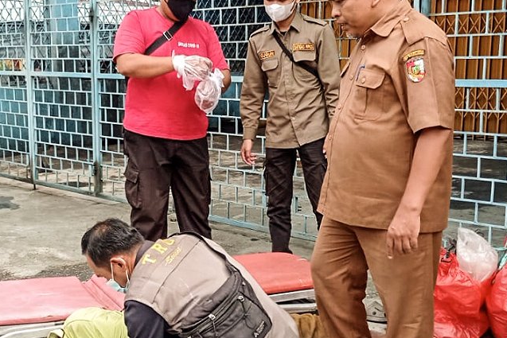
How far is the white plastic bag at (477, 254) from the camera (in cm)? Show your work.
Edge pixels: (476, 233), (476, 280)
True size ~ 22.4 cm
Size in pixels = 280 - 233 = 47 px
Focal length ~ 740 px
Distance = focal length * true size / size in pixels = 740 * 22.4 / 47 = 352.7 cm
